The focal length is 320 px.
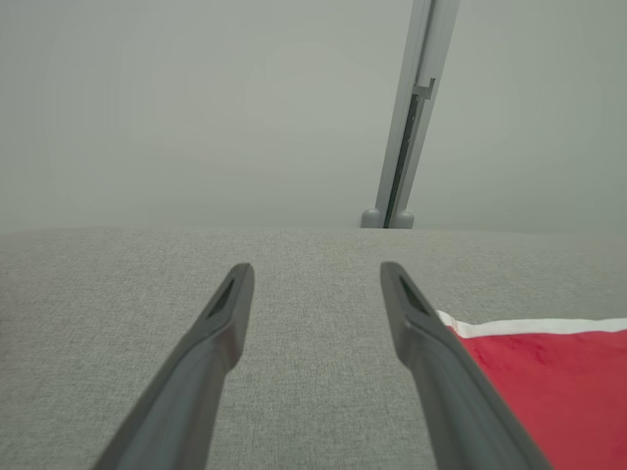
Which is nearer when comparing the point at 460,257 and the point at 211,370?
the point at 211,370

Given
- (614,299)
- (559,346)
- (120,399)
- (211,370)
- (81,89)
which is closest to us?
(211,370)

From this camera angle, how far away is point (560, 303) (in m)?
0.259

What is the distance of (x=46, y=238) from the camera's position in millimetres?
333

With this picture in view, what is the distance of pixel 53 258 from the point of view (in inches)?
11.62

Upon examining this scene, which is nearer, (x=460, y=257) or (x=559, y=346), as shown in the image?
(x=559, y=346)

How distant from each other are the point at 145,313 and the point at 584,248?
1.553 feet

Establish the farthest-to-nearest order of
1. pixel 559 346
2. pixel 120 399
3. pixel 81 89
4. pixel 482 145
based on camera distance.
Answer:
pixel 482 145, pixel 81 89, pixel 559 346, pixel 120 399

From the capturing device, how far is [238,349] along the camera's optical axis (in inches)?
3.22

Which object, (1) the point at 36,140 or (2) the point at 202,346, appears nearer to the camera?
(2) the point at 202,346

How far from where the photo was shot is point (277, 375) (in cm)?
19.0

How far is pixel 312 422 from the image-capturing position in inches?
6.55

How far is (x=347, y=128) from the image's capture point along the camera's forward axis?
61.3cm

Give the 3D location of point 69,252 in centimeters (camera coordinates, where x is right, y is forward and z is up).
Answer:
(-23.1, 30.5, -1.7)

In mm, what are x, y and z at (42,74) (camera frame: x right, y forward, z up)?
(-445, 531, 266)

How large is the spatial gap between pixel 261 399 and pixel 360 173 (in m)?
0.547

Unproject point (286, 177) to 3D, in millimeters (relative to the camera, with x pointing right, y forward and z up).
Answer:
(-54, 657, 115)

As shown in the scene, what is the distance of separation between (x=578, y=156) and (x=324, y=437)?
2.586ft

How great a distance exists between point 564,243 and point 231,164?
0.554 meters

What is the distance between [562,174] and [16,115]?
1069mm

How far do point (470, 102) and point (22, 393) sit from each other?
2.308 feet

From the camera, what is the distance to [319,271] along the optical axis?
0.287 metres

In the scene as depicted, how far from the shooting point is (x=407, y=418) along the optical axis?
169 millimetres
